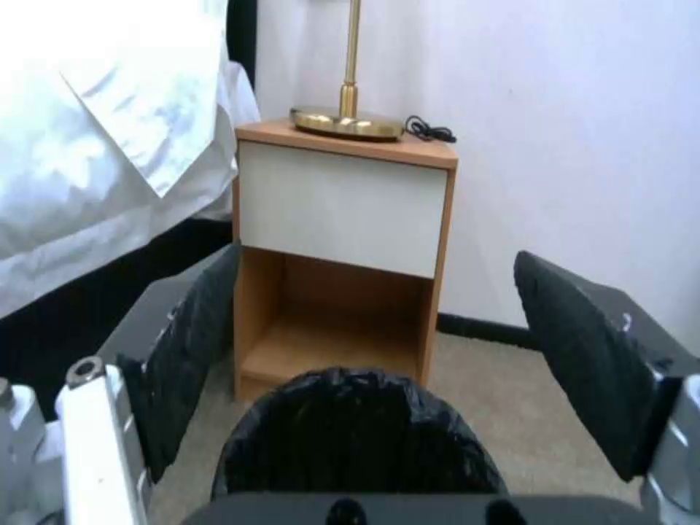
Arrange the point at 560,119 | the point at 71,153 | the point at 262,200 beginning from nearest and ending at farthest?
the point at 71,153 → the point at 262,200 → the point at 560,119

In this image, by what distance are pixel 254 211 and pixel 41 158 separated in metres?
0.356

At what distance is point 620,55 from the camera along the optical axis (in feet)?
2.722

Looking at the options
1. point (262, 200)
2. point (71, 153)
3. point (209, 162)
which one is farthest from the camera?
point (262, 200)

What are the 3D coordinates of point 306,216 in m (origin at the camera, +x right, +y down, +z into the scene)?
(-0.074, -0.058, 0.639)

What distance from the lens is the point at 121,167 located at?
390 millimetres

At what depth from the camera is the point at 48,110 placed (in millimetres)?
315

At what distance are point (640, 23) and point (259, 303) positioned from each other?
100.0 cm

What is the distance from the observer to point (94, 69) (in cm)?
34.4

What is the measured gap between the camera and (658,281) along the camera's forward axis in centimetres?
93.7

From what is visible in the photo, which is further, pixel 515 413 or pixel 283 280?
pixel 283 280

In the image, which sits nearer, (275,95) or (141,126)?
(141,126)

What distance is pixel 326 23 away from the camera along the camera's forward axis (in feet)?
2.970

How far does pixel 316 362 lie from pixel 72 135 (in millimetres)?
560

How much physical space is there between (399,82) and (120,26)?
0.701m

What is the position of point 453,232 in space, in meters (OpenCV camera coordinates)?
(0.299, -0.058, 1.001)

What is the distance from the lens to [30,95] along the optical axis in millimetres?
302

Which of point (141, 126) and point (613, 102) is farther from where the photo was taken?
point (613, 102)

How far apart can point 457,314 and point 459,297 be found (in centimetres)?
4.3

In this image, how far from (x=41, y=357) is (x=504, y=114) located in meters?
0.977

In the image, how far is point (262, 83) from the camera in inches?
38.05

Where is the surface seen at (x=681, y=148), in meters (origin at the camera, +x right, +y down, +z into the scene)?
(0.812, -0.203, 0.853)

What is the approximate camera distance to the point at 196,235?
0.717 metres
